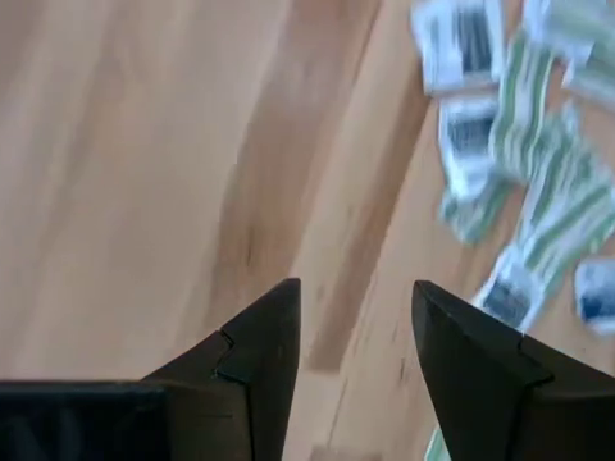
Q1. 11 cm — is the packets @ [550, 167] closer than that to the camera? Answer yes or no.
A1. no

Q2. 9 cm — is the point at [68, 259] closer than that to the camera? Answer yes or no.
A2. no

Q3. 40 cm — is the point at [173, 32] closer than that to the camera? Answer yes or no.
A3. yes

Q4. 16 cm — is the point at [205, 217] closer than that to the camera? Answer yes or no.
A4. no

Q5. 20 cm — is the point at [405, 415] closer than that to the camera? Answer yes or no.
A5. no

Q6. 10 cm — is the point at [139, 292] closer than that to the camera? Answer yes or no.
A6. no

